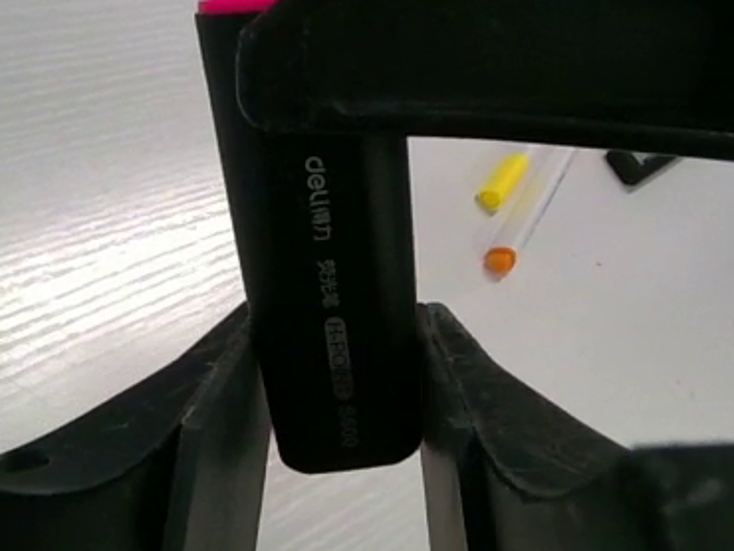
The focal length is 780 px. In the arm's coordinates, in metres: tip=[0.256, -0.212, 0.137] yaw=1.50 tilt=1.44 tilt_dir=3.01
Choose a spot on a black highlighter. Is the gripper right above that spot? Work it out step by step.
Black highlighter: pixel (324, 320)
Going straight down, the gripper lands at: (344, 315)
Offset right in the picture ≈ -0.014 m
Offset up in the picture ≈ -0.013 m
Picture right, in the arm's axes = (cos(yaw), sin(yaw)) = (cos(1.50), sin(1.50)) = (0.071, 0.997)
Picture up, in the arm's axes = (-sin(yaw), cos(yaw)) = (-0.997, 0.071)
Move = offset right × picture right + offset up × picture up = -0.014 × (0.071, 0.997) + (-0.013) × (-0.997, 0.071) = (0.012, -0.015) m
Goal = tip + move = (0.256, -0.212) + (0.012, -0.015) = (0.268, -0.227) m
Length of the move = √(0.012² + (-0.015)²) = 0.019 m
Lined up (within 0.02 m)? 0.019 < 0.02, so yes
